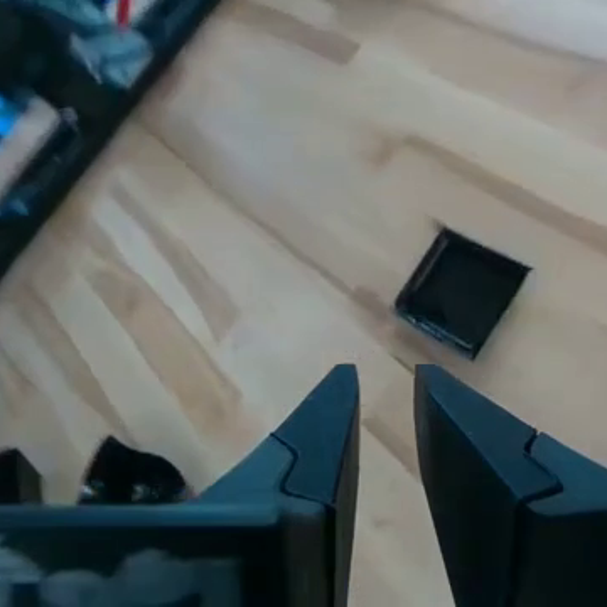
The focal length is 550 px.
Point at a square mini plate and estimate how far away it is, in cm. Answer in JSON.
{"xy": [457, 294], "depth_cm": 33.1}
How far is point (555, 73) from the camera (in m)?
0.360
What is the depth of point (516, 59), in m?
0.377
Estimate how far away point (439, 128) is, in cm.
38.6
